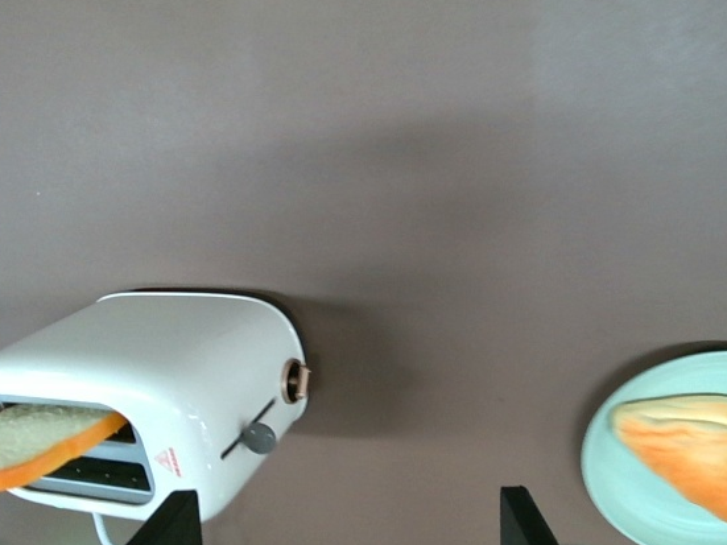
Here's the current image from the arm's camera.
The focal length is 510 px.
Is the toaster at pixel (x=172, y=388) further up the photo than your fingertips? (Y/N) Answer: Y
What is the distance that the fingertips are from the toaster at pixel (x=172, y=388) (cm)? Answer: approximately 22 centimetres
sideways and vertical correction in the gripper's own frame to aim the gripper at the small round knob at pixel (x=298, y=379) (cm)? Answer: left by 7 centimetres, then down by 4 centimetres
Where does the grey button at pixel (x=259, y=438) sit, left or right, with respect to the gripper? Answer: left
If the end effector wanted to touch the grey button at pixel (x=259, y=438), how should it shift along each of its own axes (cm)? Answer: left by 8 centimetres, then down by 6 centimetres, then forward by 20 centimetres
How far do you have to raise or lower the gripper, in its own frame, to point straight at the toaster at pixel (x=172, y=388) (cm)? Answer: down by 2 centimetres
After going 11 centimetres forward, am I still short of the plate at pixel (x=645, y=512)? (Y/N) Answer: Y
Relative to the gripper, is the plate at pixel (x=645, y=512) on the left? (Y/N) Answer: N
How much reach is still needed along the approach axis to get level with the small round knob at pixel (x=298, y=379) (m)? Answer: approximately 0.28 metres
